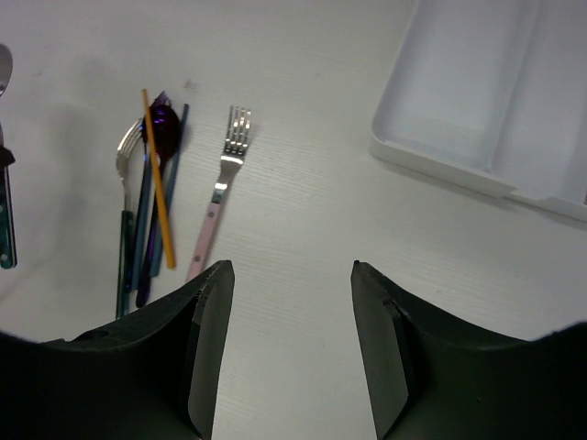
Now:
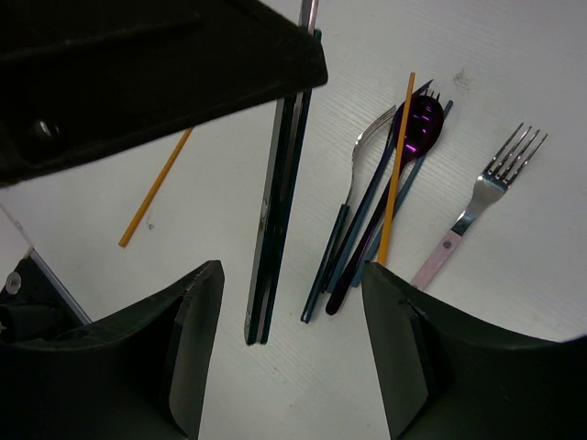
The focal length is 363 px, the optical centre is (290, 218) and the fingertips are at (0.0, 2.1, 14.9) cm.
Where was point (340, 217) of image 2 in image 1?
[124, 222]
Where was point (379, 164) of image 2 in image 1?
[144, 169]
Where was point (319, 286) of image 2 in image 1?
[123, 288]
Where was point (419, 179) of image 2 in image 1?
[180, 171]
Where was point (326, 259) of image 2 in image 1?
[122, 263]
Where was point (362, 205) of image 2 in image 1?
[139, 206]
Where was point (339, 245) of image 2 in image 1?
[131, 246]
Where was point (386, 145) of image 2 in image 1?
[145, 152]
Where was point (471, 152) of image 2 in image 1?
[212, 138]
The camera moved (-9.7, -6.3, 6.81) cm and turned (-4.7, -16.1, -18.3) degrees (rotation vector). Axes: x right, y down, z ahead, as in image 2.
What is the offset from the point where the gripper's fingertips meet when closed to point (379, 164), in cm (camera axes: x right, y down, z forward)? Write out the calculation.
Match in image 1: (144, 169)
Lens distortion: small
Without the rotation = (144, 169) rotated by (4.7, 16.1, 18.3) degrees = (276, 117)
Shift in x = 276 - 379 = -103 px
Pixels from centre = 276 - 290 = -14 px
Depth = (focal length * move right - pixels from centre * move ahead) / shift = (363 * (-9.7) - (-14) * 6.81) / (-103) = (-3521.1 - (-95.34)) / (-103) = -3425.76 / (-103) = 33.3 cm
Right of the camera = (x - centre x) * depth / focal length = (379 - 290) * 33.3 / 363 = 8.2 cm
Down from the camera = (y - centre y) * depth / focal length = (164 - 218) * 33.3 / 363 = -5.0 cm
Offset = (right, down, depth) - fingertips = (8.2, -5.0, 33.3) - (0.0, 2.1, 14.9) = (8.2, -7.1, 18.4) cm
Between the fingers? no
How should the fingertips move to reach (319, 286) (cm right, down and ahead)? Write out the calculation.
Match in image 1: (123, 288)
Lens distortion: small
Without the rotation = (123, 288) rotated by (4.7, 16.1, 18.3) degrees = (227, 218)
Shift in x = 227 - 319 = -92 px
Pixels from centre = 227 - 290 = -63 px
Depth = (focal length * move right - pixels from centre * move ahead) / shift = (363 * (-9.7) - (-63) * 6.81) / (-92) = (-3521.1 - (-429.03)) / (-92) = -3092.07 / (-92) = 33.6 cm
Right of the camera = (x - centre x) * depth / focal length = (319 - 290) * 33.6 / 363 = 2.7 cm
Down from the camera = (y - centre y) * depth / focal length = (286 - 218) * 33.6 / 363 = 6.3 cm
Offset = (right, down, depth) - fingertips = (2.7, 6.3, 33.6) - (0.0, 2.1, 14.9) = (2.7, 4.2, 18.7) cm
Between the fingers? no
